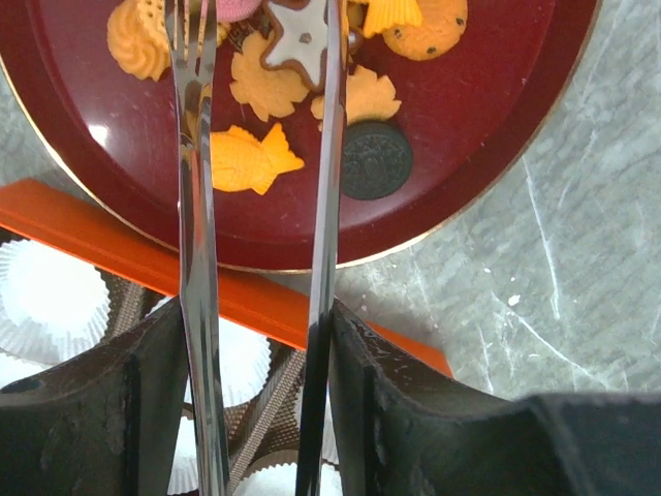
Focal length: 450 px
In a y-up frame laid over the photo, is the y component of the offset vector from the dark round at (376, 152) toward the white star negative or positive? Positive.
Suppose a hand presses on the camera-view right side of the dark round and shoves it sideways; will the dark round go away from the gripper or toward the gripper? Toward the gripper.
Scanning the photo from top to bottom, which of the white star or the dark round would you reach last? The dark round.
